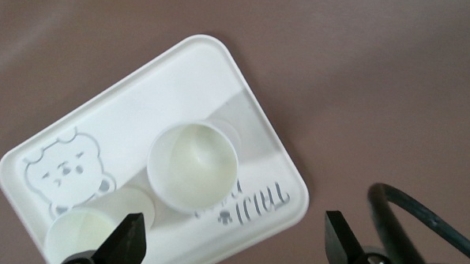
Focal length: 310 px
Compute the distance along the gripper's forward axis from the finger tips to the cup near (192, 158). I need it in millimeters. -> 168 mm
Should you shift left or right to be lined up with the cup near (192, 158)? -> left
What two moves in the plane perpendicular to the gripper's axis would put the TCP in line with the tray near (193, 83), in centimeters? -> left: 5.2 cm, up: 6.3 cm
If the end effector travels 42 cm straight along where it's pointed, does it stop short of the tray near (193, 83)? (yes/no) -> no
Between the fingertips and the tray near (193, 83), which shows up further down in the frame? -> the fingertips
